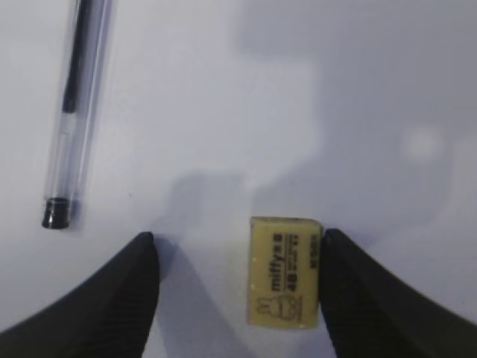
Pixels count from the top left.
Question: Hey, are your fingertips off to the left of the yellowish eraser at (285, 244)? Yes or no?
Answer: Yes

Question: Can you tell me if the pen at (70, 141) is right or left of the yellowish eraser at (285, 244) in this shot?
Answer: Left

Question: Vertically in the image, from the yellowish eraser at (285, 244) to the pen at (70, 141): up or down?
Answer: Up

